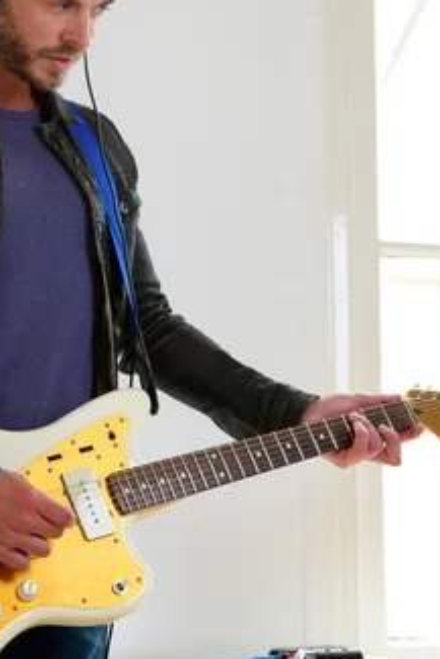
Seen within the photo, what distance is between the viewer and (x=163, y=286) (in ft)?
7.36

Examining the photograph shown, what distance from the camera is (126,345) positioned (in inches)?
73.5

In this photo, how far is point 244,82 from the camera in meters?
2.34

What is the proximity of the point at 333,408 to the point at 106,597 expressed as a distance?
1.41 ft

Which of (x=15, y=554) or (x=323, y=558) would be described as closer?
(x=15, y=554)

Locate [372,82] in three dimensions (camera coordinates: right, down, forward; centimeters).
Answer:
(27, -44, 242)

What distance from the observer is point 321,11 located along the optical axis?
2408 millimetres

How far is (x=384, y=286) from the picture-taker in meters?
2.48

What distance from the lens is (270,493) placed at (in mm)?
2250

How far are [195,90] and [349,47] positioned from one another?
0.30m

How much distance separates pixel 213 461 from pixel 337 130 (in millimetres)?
838

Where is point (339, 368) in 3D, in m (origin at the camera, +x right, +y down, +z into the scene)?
(0.20, 0.06, 2.31)

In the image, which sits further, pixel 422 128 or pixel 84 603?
pixel 422 128

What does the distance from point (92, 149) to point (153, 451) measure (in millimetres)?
570

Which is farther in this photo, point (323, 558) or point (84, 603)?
point (323, 558)

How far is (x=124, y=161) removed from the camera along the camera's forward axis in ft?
6.35

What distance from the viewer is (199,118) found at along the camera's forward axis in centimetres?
231

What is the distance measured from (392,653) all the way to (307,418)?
0.63 metres

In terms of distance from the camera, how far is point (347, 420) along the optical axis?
180 centimetres

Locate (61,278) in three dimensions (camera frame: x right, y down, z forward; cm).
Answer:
(-20, -6, 171)

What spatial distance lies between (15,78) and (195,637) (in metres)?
0.94
